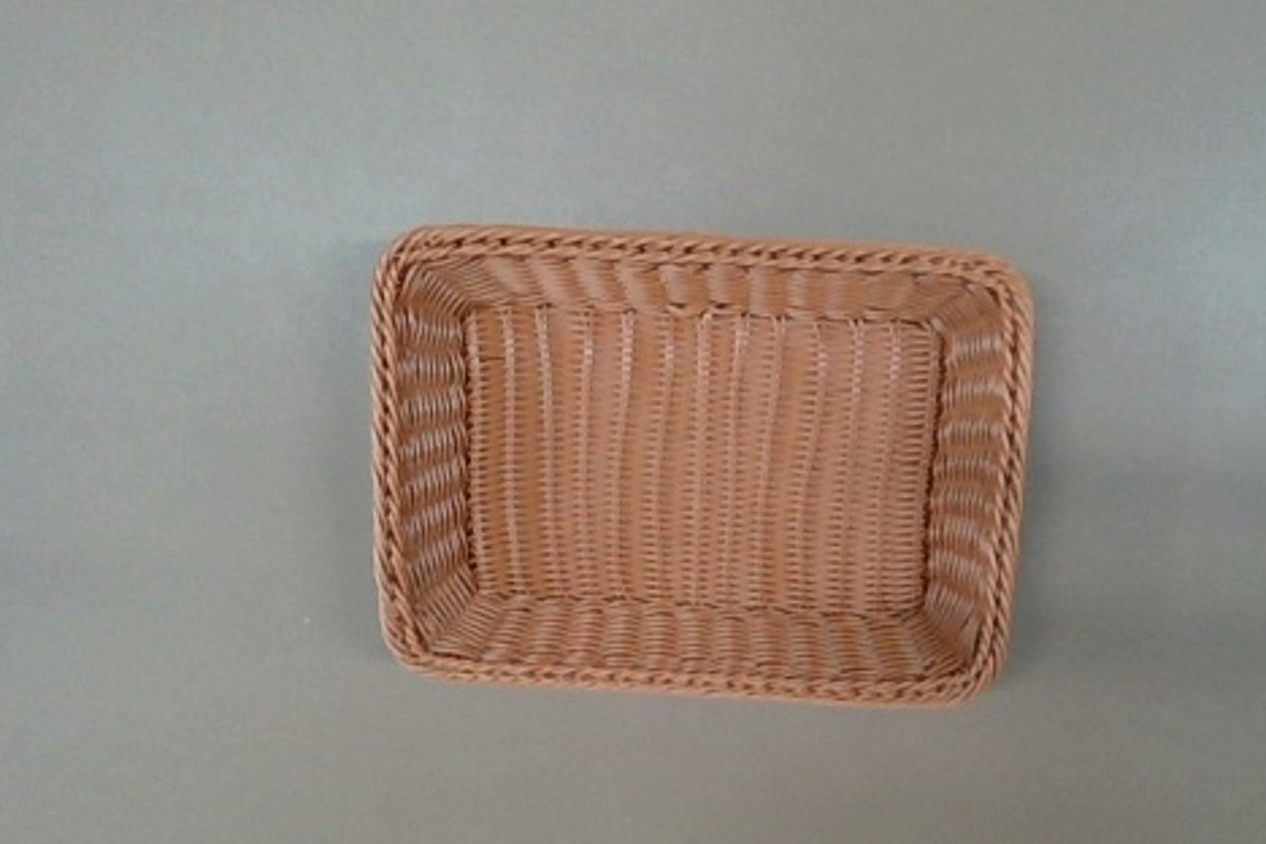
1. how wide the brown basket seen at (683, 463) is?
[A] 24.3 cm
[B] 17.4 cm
A
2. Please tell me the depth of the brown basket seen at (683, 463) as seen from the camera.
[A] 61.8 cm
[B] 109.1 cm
A
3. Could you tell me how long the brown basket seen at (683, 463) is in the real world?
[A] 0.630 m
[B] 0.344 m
B
